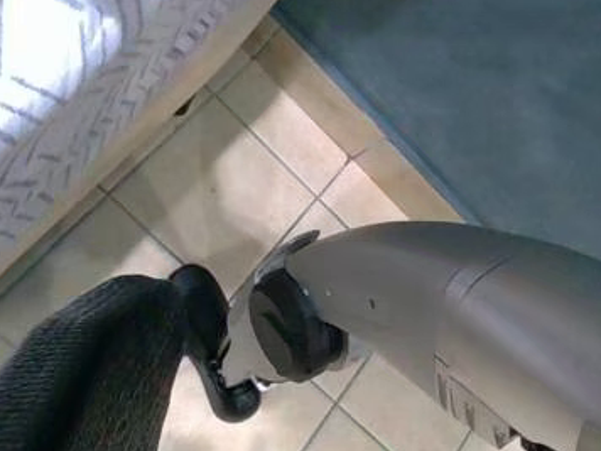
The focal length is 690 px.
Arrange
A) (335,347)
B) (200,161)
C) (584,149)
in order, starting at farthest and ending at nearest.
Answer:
(200,161) → (584,149) → (335,347)

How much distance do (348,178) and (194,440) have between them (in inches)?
14.81

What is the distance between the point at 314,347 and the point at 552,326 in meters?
0.203

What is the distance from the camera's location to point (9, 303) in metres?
0.692

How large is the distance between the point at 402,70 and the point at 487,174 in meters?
0.161

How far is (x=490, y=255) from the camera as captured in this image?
31.3cm

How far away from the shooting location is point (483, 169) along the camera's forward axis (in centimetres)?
80.0

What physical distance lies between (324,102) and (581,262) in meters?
0.599

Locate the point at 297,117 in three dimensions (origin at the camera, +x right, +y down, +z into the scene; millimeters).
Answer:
(-3, -137, 881)

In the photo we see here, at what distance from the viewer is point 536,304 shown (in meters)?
0.282

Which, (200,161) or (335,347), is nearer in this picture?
(335,347)

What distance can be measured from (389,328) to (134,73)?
0.724 feet

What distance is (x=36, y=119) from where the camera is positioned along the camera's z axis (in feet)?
1.184

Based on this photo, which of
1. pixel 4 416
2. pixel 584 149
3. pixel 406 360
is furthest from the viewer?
pixel 584 149

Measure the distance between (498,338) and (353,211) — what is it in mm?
612

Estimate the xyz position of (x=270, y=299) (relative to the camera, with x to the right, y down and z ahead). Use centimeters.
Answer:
(-1.9, 5.0, 46.0)

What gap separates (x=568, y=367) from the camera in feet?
0.860

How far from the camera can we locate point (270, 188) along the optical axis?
848mm

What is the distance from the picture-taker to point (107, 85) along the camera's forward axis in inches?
16.09

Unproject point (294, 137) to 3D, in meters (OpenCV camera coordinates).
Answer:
(-0.007, -0.111, 0.875)

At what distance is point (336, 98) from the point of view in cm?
84.4

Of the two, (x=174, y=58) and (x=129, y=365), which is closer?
(x=129, y=365)

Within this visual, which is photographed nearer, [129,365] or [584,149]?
[129,365]
